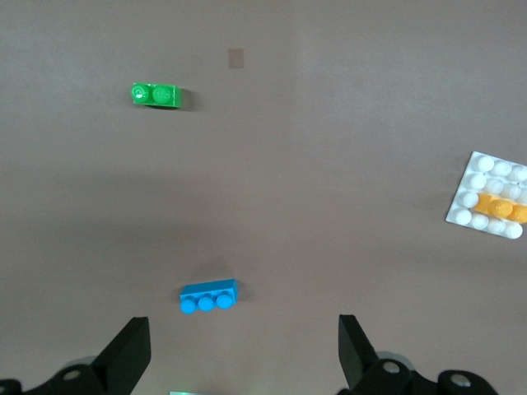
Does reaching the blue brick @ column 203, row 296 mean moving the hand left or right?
left

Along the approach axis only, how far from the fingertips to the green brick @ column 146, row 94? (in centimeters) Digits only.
31.7

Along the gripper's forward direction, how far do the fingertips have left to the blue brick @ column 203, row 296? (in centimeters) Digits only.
38.2

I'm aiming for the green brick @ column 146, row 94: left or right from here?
left

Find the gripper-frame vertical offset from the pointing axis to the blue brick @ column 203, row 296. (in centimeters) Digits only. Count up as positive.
-13.9

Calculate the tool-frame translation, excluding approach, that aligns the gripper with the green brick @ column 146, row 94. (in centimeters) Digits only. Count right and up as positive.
(-16.4, 19.1)

